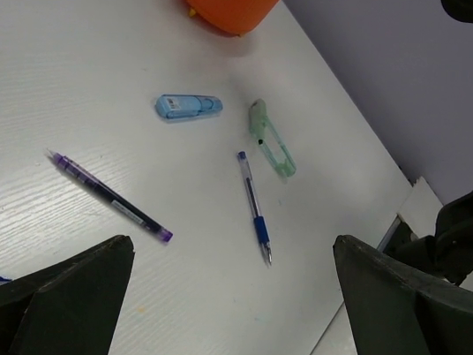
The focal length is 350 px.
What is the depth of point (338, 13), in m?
0.70
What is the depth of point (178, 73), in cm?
40.9
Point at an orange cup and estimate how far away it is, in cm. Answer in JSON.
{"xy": [235, 9], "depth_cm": 45.3}
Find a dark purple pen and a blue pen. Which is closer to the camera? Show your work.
Dark purple pen: at (62, 161), depth: about 27.6 cm
Blue pen: at (259, 225), depth: about 37.6 cm
Comparison: 27.6 < 37.6
Closer to the camera: dark purple pen
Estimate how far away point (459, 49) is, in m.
0.61
